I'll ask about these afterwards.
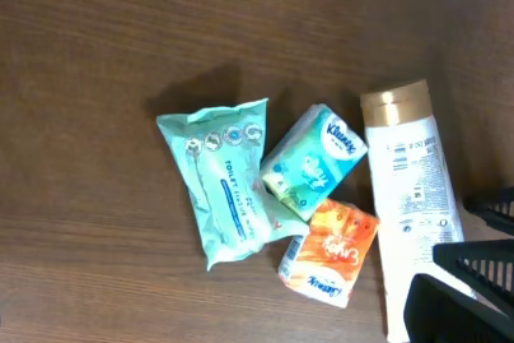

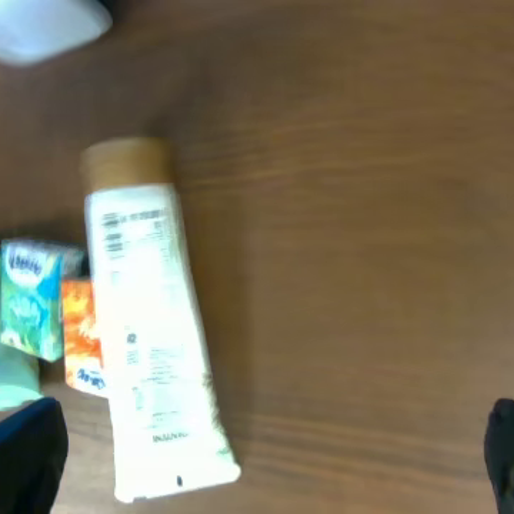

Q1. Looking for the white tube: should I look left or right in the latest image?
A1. left

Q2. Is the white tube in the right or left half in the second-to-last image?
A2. right

